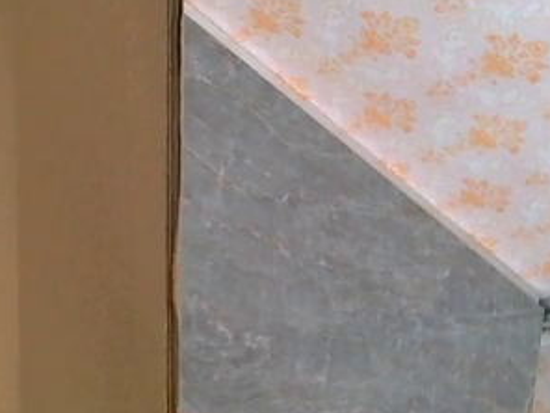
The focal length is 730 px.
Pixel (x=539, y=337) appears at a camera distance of 826 mm.
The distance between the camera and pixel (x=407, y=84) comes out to 647 mm.
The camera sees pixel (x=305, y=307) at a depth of 614 mm.
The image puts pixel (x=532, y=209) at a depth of 751 mm.
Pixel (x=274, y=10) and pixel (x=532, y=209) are 328 mm apart.
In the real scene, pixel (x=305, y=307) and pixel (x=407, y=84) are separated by 210 mm, point to point.
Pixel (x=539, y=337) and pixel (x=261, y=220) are 386 mm apart.
